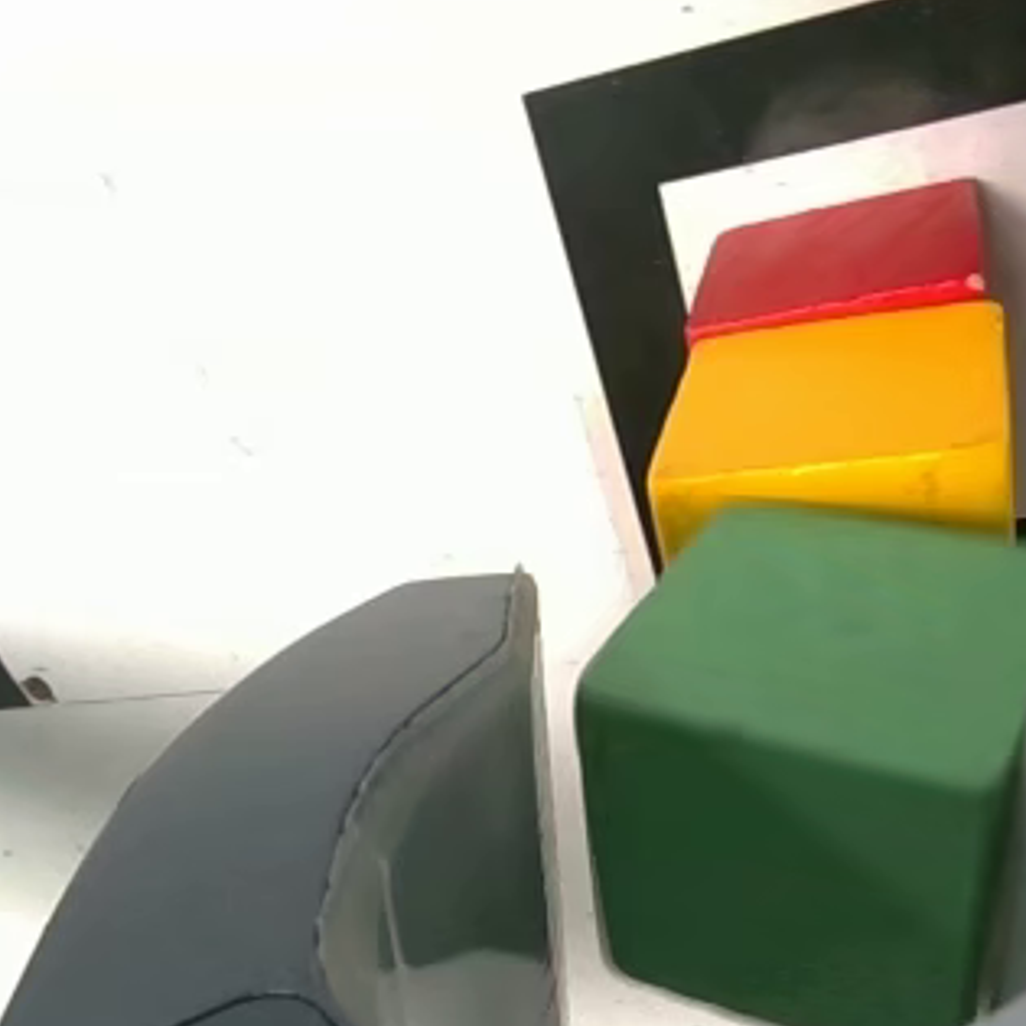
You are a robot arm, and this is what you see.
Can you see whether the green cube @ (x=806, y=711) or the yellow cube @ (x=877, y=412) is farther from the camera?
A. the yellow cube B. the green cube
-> A
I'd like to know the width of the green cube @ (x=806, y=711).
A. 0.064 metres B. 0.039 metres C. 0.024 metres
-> B
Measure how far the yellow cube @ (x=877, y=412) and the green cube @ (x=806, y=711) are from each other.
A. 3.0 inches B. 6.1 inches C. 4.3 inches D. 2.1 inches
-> D
